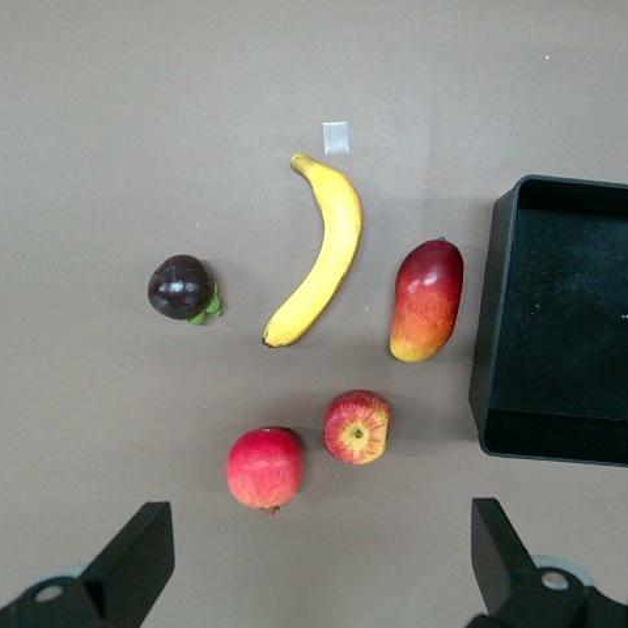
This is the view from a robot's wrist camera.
Checking alignment with the dark purple fruit near column 182, row 287: does the arm go left or right?
(A) right (B) left

(B)

Checking alignment with the red mango near column 427, row 300: does the arm go left or right?
(A) left (B) right

(B)

Checking alignment with the round red fruit near column 264, row 467: does the arm go left or right?
(A) right (B) left

(B)

Checking alignment with the black box near column 488, row 327: does the arm go left or right?
(A) left (B) right

(B)

Need the left-right offset of the red-and-yellow apple near column 356, row 427 wrt the fingertips.

right by 0.4 inches

To aim the TCP right at the red mango near column 427, row 300, is that up or down in the image?
(A) down (B) up

(B)

Along the line the hand is pointing, how far ahead of the fingertips does the red-and-yellow apple near column 356, row 427 lie?
(A) 17.4 inches (B) 12.4 inches (C) 8.8 inches

(B)

the yellow banana near column 326, row 251 less than 7 inches from the end effector fingertips
(A) No (B) Yes

(A)

